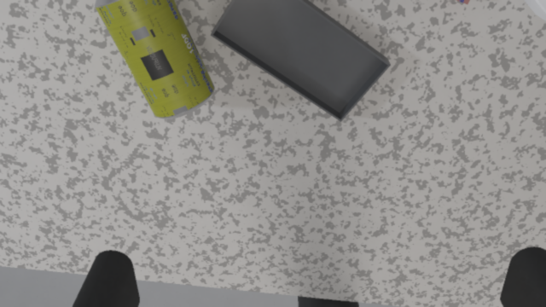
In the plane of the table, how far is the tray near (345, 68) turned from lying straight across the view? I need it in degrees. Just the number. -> 35
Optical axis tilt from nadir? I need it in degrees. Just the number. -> 31
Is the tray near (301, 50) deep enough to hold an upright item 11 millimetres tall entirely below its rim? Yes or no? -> Yes.
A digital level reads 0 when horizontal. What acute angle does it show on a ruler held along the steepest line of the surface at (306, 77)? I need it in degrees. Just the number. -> 0
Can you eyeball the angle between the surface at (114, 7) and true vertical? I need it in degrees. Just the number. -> 79
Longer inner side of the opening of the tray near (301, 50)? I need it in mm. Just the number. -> 157
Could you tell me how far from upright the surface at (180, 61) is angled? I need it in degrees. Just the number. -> 47
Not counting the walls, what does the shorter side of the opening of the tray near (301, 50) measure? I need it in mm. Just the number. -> 74
